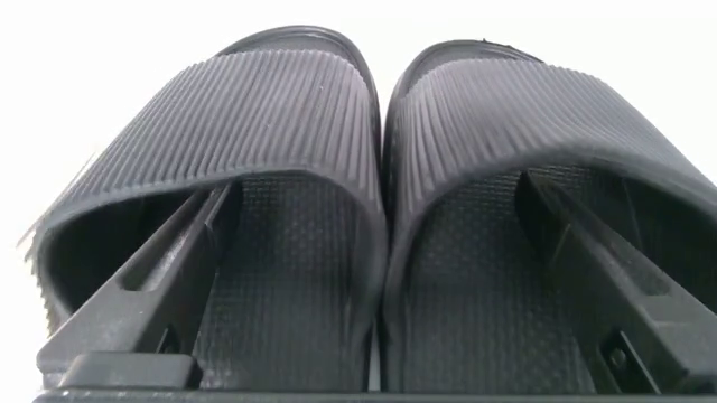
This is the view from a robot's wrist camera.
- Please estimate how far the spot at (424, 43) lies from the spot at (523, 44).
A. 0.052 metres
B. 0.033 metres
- A
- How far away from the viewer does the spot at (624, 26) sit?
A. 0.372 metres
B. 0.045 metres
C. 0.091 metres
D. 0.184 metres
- D
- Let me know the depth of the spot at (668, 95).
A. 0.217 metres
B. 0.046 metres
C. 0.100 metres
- A
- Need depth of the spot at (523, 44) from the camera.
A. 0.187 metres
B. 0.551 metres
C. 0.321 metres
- A
